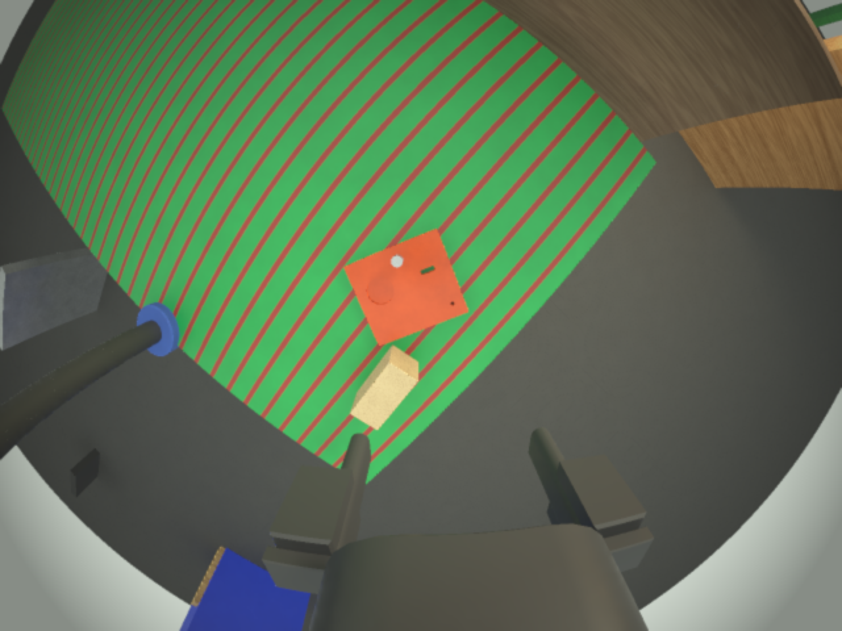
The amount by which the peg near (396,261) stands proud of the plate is 2 cm.
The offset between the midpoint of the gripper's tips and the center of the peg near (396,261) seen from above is 6 cm.
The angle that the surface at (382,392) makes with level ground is 0°.
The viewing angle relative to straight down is 15°.
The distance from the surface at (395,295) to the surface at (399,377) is 11 cm.
